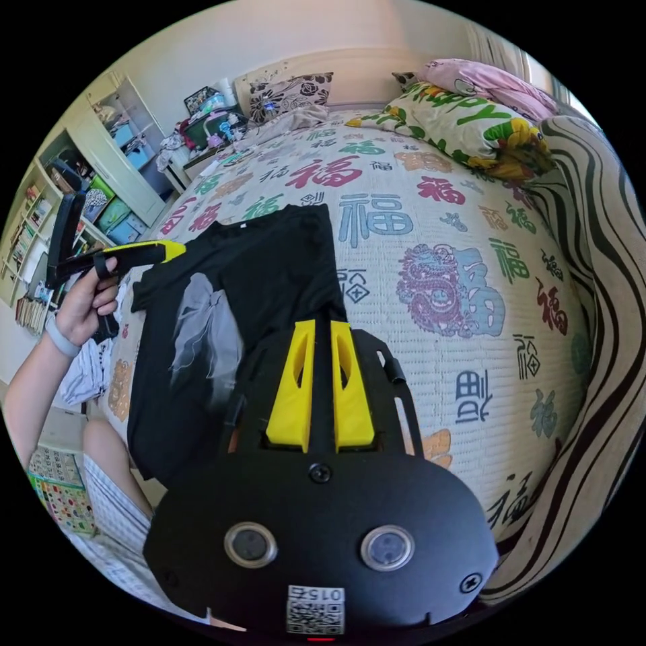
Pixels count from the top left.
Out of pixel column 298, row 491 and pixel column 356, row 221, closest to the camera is pixel column 298, row 491.
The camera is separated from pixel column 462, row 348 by 8 inches.
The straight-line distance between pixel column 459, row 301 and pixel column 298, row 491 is 11 inches.
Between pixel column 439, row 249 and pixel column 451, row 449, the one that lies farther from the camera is pixel column 439, row 249.
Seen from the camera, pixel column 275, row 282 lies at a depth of 11 inches.
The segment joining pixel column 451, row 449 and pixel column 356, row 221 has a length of 14 inches.
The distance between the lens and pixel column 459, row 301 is 8 inches.
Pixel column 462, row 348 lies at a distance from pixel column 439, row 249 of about 6 inches.
